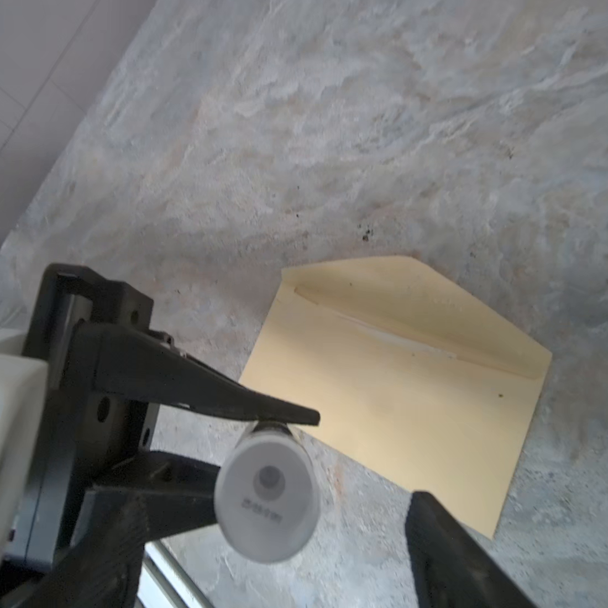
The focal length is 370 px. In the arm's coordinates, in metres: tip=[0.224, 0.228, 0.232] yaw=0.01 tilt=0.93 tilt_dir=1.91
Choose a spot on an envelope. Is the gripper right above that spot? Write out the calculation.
Envelope: at (422, 376)
Going straight down, the gripper lands at: (268, 513)
Error right in the image: about 0.040 m
Error up in the image: about 0.070 m
Image right, in the arm's axes = (cos(yaw), sin(yaw)) = (cos(0.01), sin(0.01)) = (1.000, 0.010)
Image up, in the arm's axes = (-sin(yaw), cos(yaw)) = (-0.010, 1.000)
Move = error right * image right + error up * image up = 0.040 * (1.000, 0.010) + 0.070 * (-0.010, 1.000) = (0.039, 0.070) m
New position = tip + move = (0.224, 0.228) + (0.039, 0.070) = (0.263, 0.298) m
Distance to move = sqrt(0.039^2 + 0.070^2) = 0.080 m
Lined up (within 0.02 m)? 0.080 >= 0.02, so no
